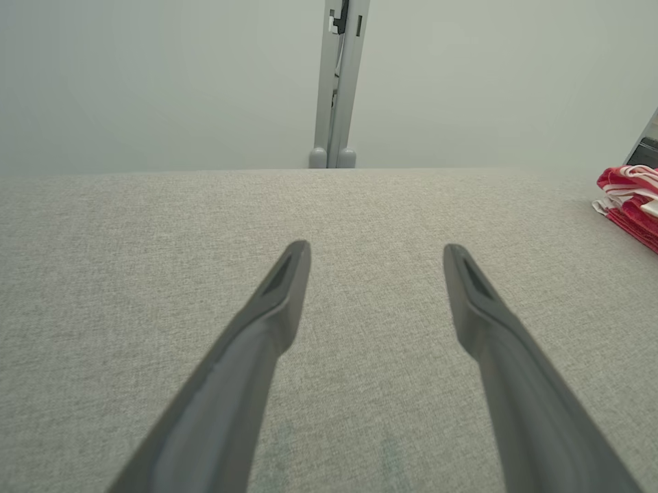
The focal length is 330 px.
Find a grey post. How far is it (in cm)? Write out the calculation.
Pixel: (337, 83)
Edge pixels: (319, 82), (356, 85)
Span in pixels = sqrt((356 - 319)^2 + (85 - 82)^2) = 37 px
True span: about 7.7 cm
Distance = focal length * true span / span in pixels = 330 * 7.7 / 37 = 68.7 cm
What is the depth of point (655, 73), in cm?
90.9
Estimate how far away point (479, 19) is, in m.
0.690
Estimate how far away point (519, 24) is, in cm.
72.5
